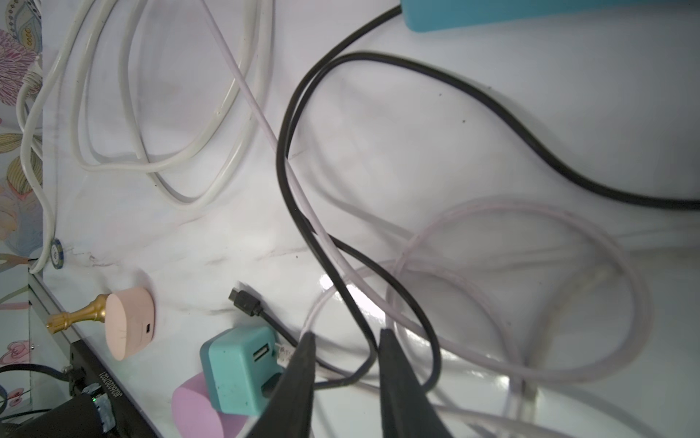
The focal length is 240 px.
left or right from the fingertips to the peach earbud case located at [130, 322]: Left.
the free plug located at [244, 303] left/right from fingers: Left by 3 inches.
the loose teal charger located at [237, 365] distance along gripper axis: 1 inch.
Camera frame vertical offset sign from the gripper's centerline for the loose teal charger located at [237, 365]: Down.
